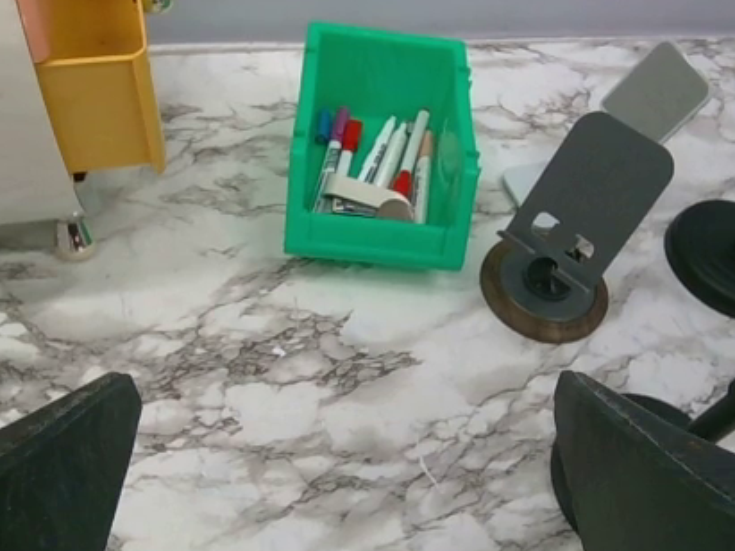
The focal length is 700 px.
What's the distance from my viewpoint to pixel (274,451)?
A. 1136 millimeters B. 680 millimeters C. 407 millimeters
C
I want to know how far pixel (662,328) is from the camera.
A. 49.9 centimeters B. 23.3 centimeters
A
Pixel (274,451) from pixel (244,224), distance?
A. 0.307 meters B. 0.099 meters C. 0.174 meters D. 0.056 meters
C
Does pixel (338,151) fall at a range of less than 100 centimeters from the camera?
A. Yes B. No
A
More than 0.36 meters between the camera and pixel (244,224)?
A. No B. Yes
B
